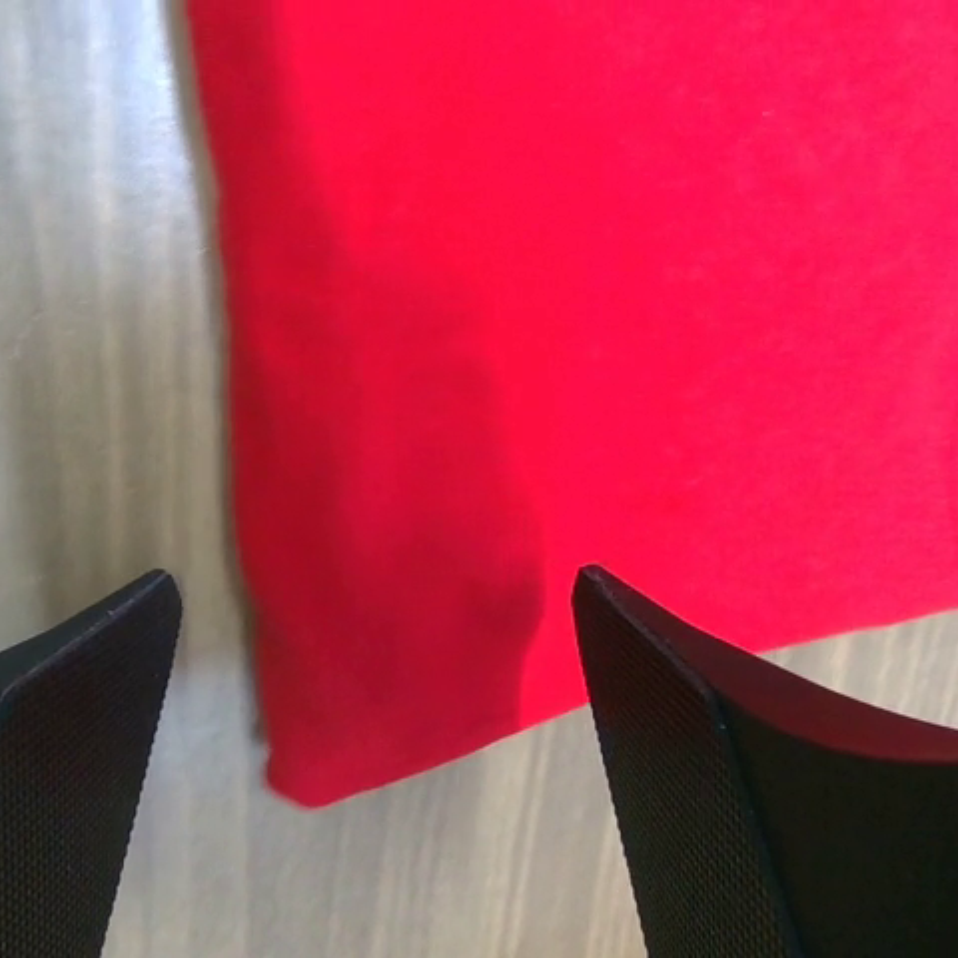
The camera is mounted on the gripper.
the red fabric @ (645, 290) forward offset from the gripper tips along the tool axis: 0.06m
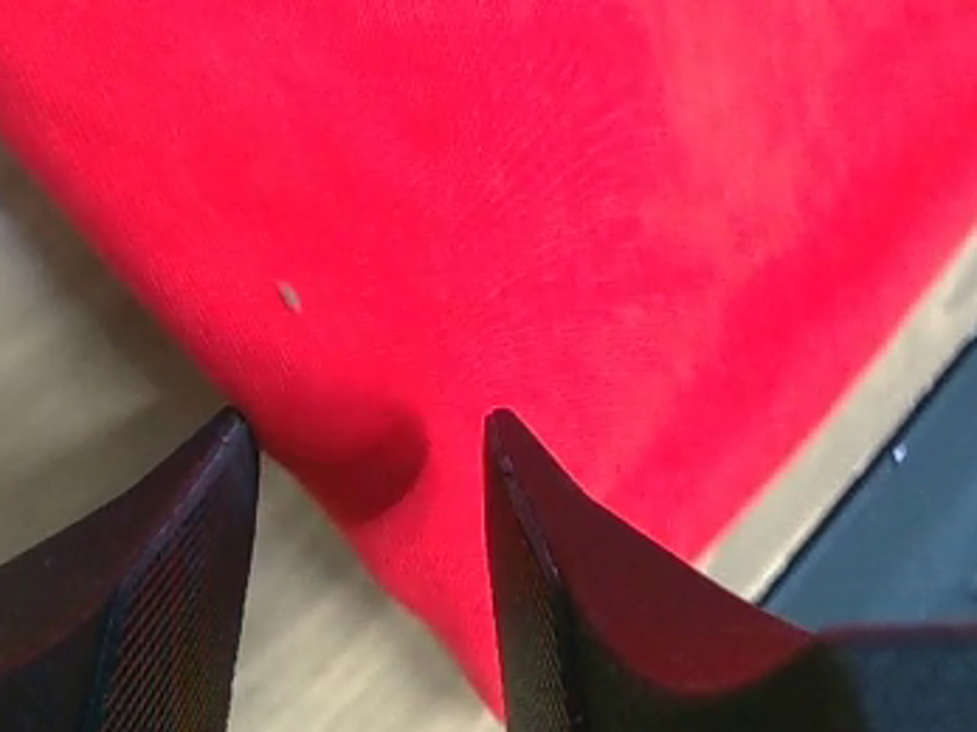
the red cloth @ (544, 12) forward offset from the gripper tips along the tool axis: 0.06m
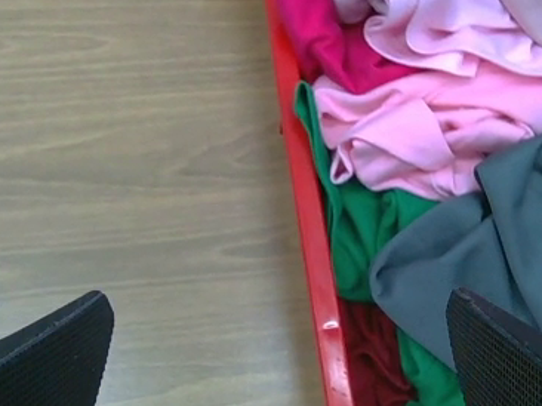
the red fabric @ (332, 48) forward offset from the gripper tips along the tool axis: 0.20m
